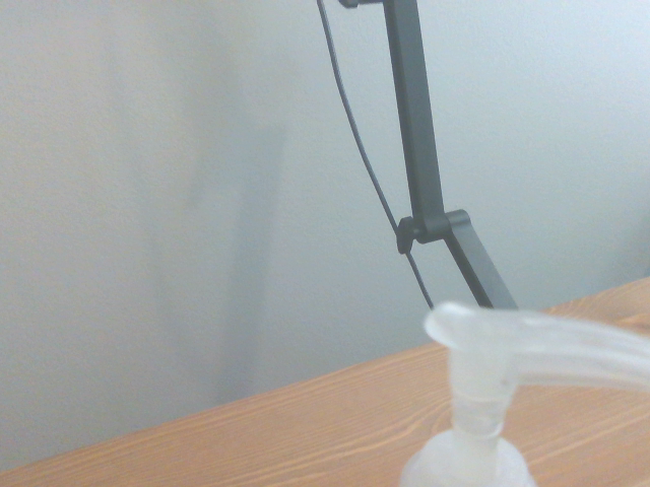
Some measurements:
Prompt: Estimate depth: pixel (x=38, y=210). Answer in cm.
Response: 57.3 cm

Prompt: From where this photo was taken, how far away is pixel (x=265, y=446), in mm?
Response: 355 mm

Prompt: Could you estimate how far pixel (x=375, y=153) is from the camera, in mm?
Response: 700 mm

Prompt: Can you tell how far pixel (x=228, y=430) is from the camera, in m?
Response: 0.370 m

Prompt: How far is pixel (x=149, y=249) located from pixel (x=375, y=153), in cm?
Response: 27.0 cm

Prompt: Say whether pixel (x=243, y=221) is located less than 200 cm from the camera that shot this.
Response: Yes

